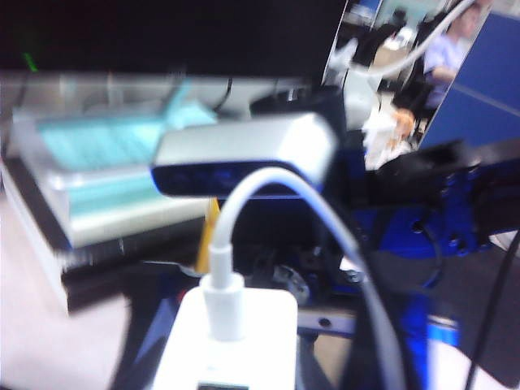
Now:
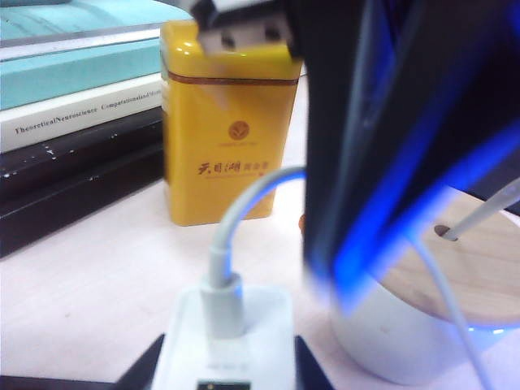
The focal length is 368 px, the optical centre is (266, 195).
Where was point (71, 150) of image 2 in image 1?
[136, 247]
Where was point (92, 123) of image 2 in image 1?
[154, 227]
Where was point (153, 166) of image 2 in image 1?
[189, 262]
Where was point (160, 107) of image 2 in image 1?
[205, 218]
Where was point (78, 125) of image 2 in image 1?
[145, 228]
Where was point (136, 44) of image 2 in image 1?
hidden
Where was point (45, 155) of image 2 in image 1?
[119, 249]
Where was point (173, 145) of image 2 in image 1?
[202, 260]
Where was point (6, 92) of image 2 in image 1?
[106, 205]
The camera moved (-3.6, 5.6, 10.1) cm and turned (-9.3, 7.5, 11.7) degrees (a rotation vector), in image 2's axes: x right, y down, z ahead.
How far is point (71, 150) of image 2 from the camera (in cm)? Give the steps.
In image 1: (136, 247)
Lens distortion: small
Without the rotation = (136, 247) rotated by (9.3, -7.5, -11.7) degrees = (90, 220)
Shift in y = 220 - 150 = 70 px
Pixels from centre = 220 - 195 = 25 px
Depth = (focal length × move down - pixels from centre × move ahead) / shift = (368 × 5.6 - 25 × 10.1) / 70 = (2060.8 - 252.5) / 70 = 1808.3 / 70 = 25.8 cm
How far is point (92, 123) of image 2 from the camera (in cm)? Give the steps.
In image 1: (154, 227)
Lens distortion: small
Without the rotation = (154, 227) rotated by (9.3, -7.5, -11.7) degrees = (103, 196)
Shift in y = 196 - 123 = 73 px
Pixels from centre = 196 - 195 = 1 px
Depth = (focal length × move down - pixels from centre × move ahead) / shift = (368 × 5.6 - 1 × 10.1) / 73 = (2060.8 - 10.1) / 73 = 2050.7 / 73 = 28.1 cm
